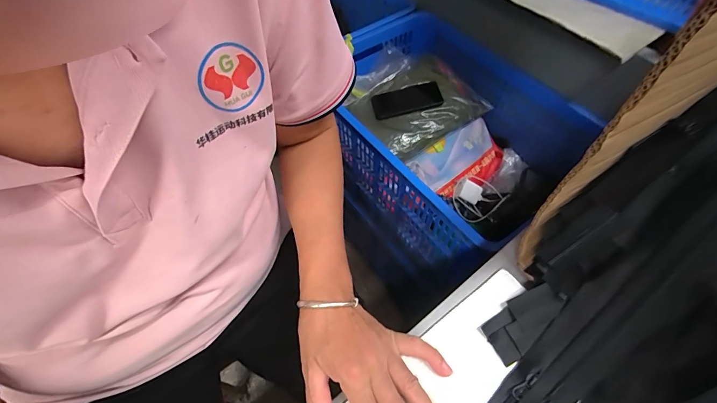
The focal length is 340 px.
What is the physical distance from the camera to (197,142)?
24.3 cm

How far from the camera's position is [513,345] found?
32.6cm

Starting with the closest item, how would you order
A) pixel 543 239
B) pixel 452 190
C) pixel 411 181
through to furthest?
1. pixel 543 239
2. pixel 411 181
3. pixel 452 190

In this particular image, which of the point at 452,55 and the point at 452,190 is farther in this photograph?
the point at 452,55

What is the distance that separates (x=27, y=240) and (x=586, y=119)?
2.785 ft

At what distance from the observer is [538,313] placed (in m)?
0.329

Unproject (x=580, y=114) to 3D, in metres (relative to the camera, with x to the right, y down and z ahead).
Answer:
(0.458, -0.179, 0.712)

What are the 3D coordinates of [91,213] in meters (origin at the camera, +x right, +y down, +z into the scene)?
(-0.163, 0.007, 0.211)

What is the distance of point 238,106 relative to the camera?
0.829ft

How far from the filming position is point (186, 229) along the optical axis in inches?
10.25

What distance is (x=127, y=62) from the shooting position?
176mm

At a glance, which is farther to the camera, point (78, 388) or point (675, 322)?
point (78, 388)

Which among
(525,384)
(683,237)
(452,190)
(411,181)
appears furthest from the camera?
(452,190)

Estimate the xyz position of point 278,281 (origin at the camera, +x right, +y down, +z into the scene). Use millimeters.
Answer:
(-112, 113, 484)

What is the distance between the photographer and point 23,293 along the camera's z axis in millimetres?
208

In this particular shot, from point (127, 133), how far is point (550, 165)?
855 millimetres

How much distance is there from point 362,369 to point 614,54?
0.648 metres

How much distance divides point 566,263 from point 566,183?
0.314 ft

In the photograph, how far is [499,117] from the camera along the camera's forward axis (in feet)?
2.861

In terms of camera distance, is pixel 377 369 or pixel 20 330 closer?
pixel 20 330

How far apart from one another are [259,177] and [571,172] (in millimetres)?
257

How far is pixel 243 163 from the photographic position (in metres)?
0.285

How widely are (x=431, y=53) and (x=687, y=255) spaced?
80.2cm
